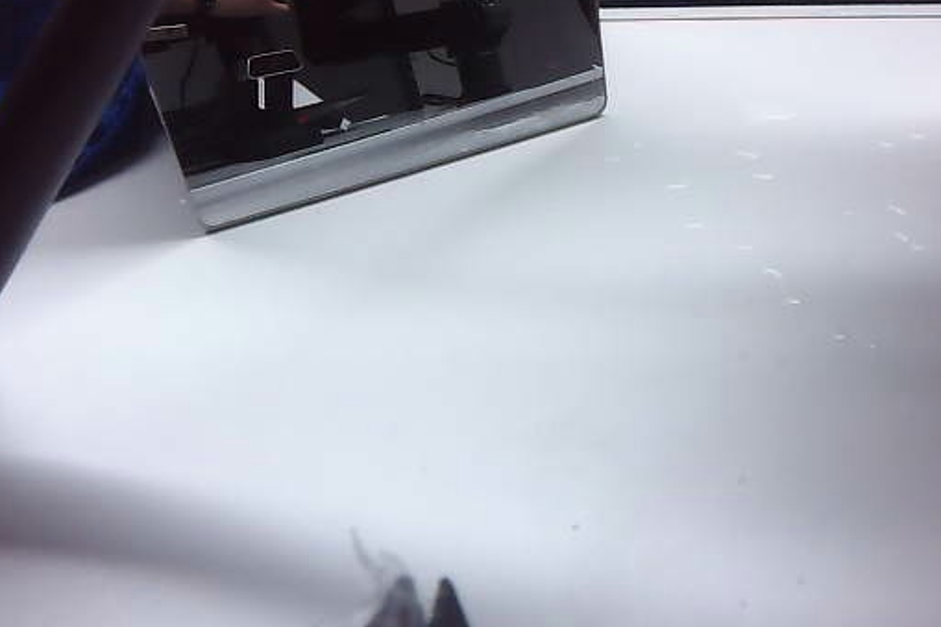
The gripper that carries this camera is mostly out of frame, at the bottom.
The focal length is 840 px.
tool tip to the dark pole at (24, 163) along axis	13 centimetres
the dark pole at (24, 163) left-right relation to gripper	left
